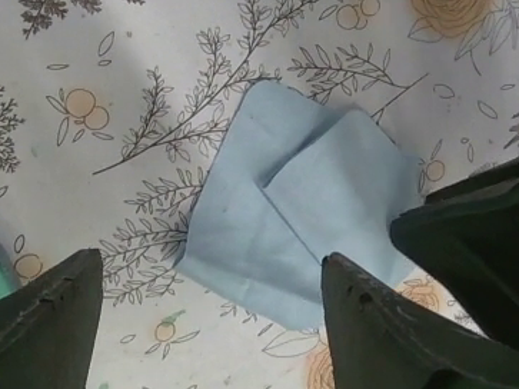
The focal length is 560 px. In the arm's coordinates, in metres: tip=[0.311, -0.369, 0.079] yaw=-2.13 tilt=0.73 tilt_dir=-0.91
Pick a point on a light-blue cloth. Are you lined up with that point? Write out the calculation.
Light-blue cloth: at (308, 182)
Where the gripper would land, going straight down: (161, 211)
Offset right in the image: about 0.059 m
Offset up in the image: about 0.009 m
Image right, in the arm's axes = (cos(yaw), sin(yaw)) = (cos(-2.13), sin(-2.13)) = (-0.531, -0.848)
Image up, in the arm's axes = (-sin(yaw), cos(yaw)) = (0.848, -0.531)
Move = offset right * image right + offset up * image up = 0.059 * (-0.531, -0.848) + 0.009 * (0.848, -0.531) = (-0.024, -0.055) m
New position = tip + move = (0.311, -0.369) + (-0.024, -0.055) = (0.287, -0.424) m
Length of the move = sqrt((-0.024)^2 + (-0.055)^2) = 0.060 m
Lined up (within 0.02 m)? 0.060 >= 0.02, so no
